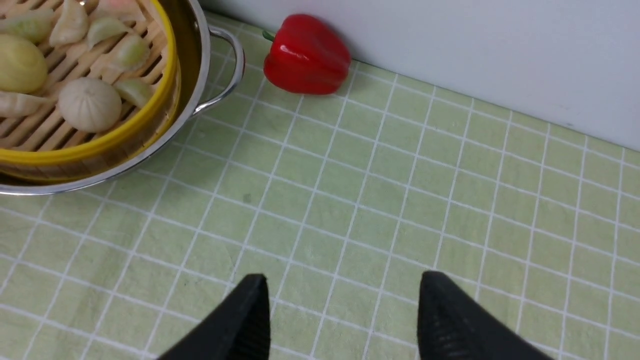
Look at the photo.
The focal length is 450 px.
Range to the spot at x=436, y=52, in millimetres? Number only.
493
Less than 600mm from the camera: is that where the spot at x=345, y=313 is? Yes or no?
yes
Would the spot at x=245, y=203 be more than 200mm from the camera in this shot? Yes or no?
yes
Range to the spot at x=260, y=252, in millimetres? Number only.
454
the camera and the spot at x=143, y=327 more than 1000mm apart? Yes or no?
no
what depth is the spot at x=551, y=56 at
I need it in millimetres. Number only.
454
